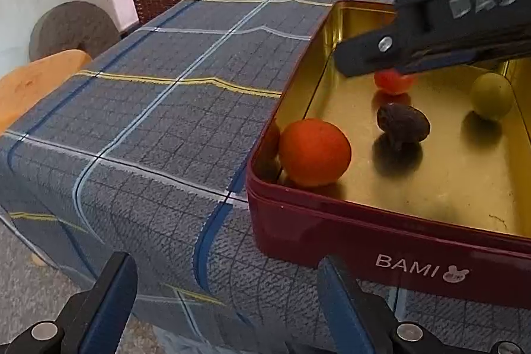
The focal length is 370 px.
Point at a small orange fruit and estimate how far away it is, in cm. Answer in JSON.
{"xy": [313, 149], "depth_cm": 18.1}
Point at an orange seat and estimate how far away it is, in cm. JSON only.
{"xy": [37, 79], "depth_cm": 79.3}
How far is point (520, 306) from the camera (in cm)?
12.4
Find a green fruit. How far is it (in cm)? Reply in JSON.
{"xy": [491, 92], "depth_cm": 20.3}
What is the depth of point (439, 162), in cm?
20.4
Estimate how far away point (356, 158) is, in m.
0.218
